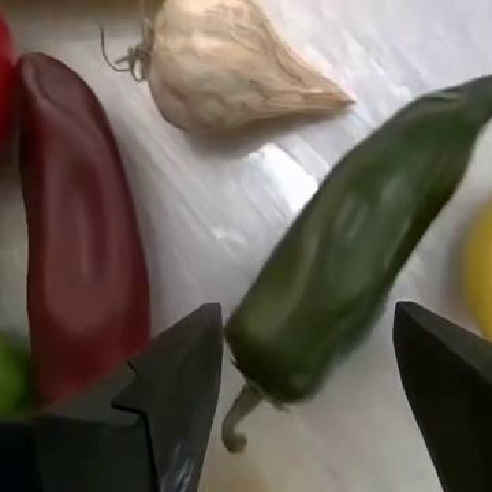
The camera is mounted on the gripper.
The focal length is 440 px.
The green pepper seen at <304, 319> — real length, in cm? 15.6 centimeters
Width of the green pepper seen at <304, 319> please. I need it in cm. 3.6 centimeters
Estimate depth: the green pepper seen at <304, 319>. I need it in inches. 5.2 inches
